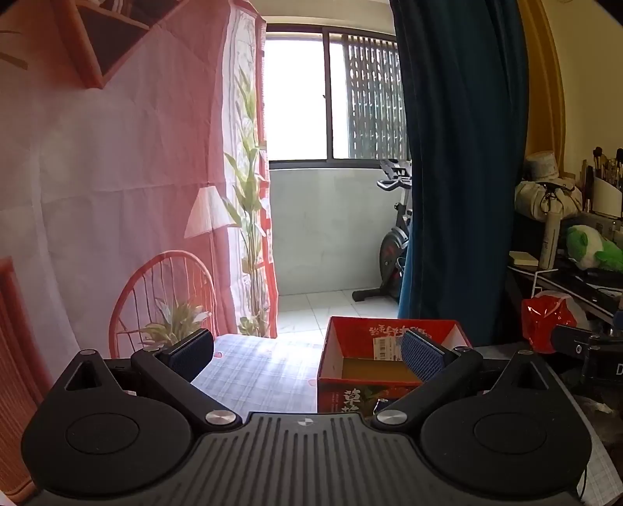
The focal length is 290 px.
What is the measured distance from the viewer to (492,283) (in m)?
0.648

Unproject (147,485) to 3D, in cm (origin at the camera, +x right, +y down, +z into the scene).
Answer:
(-2.9, 4.1, 3.6)

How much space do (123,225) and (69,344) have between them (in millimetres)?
231

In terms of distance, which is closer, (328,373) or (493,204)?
(328,373)

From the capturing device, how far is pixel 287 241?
2.241m

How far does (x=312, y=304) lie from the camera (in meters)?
2.182

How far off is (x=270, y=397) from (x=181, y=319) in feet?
0.917

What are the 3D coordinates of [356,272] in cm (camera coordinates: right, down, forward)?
(40.9, 7.3, 237.2)

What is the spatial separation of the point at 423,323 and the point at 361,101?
6.998ft

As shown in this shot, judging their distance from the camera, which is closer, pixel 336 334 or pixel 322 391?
pixel 322 391

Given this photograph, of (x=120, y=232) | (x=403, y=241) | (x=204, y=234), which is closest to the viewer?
(x=120, y=232)

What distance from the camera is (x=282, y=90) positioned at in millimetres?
2021

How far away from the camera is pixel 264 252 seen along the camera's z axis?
1.193 m

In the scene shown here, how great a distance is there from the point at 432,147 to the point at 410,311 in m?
0.426

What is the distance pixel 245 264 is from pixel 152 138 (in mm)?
590

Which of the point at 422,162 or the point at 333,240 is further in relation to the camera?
the point at 333,240

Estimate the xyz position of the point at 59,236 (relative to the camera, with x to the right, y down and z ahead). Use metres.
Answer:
(-0.360, -0.040, 0.309)

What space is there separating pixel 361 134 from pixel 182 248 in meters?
2.031

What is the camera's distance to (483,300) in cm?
67.7

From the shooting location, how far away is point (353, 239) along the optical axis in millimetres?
2297

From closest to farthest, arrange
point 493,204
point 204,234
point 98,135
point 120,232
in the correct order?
point 98,135
point 120,232
point 493,204
point 204,234

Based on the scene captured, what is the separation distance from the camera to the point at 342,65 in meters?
2.026

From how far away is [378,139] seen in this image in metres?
2.246
